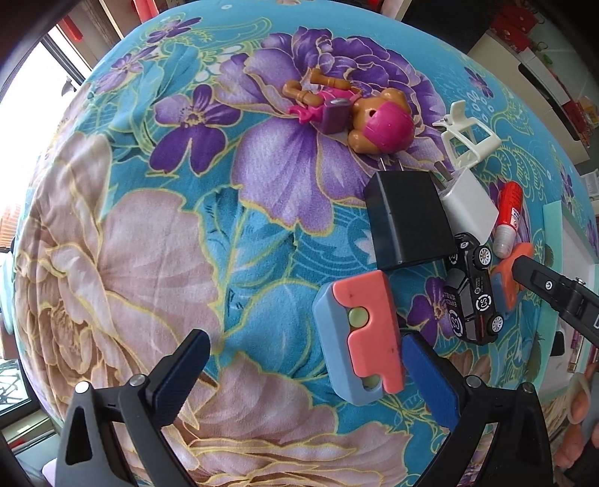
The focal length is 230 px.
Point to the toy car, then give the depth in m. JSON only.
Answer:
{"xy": [472, 289], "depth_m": 0.104}

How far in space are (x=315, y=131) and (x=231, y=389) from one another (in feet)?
0.540

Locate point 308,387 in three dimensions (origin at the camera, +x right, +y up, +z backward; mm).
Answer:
(3, -70, -118)

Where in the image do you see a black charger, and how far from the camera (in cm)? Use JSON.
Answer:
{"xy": [408, 221], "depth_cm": 10.3}

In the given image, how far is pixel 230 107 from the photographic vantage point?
4.76 inches

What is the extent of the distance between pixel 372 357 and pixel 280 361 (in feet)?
0.161

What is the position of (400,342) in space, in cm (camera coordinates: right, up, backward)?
(5.0, -4.1, -10.7)

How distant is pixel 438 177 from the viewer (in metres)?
0.136

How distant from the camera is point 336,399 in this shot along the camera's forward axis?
0.118 meters

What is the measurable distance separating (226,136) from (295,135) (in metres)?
0.043

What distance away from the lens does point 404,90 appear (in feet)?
0.453

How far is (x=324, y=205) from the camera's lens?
0.415ft

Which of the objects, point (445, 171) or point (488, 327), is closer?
point (488, 327)

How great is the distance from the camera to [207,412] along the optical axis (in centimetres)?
11.2

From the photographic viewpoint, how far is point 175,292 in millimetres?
114

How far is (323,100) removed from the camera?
4.27 inches

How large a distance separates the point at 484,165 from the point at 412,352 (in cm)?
17.5
